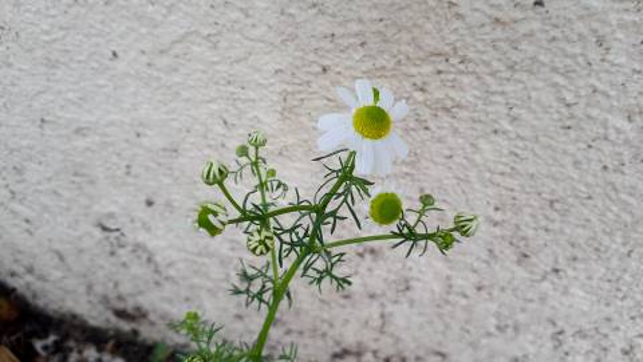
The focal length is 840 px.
Side to side, the width of the white daisy flower at 366,128 is about 0.020 metres.
The longest measurement of the green stem at 265,209 is around 0.034 metres.
In camera coordinates, the white daisy flower at 366,128 has a depth of 0.178 metres.
Along the camera's viewing axis, the green stem at 265,209 is 0.204 metres out.
Straight-line distance, the green flower disc at 371,122 to the green stem at 265,209: 0.041 metres.
